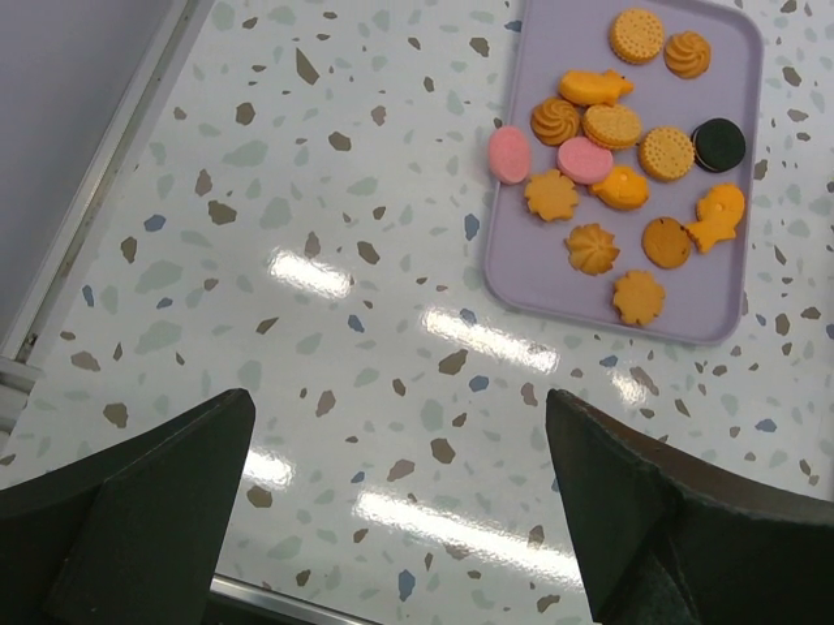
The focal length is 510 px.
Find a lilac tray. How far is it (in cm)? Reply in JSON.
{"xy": [531, 276], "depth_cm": 40.5}
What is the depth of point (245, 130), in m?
0.390
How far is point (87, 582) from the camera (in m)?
0.075
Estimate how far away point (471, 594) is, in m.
0.371
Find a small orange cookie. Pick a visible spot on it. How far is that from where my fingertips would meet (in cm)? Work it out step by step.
Where the fingertips would meet: pixel (397, 400), depth: about 14.8 cm
Small orange cookie: pixel (639, 296), depth: about 40.1 cm
Ahead = object depth - fingertip depth = 40.1 - 14.8 = 25.3 cm
Right of the fingertips: about 17.7 cm
Down from the fingertips: about -4.1 cm
Straight-line distance = sqrt(ahead^2 + right^2 + down^2) = sqrt(25.3^2 + 17.7^2 + (-4.1)^2) = 31.1 cm
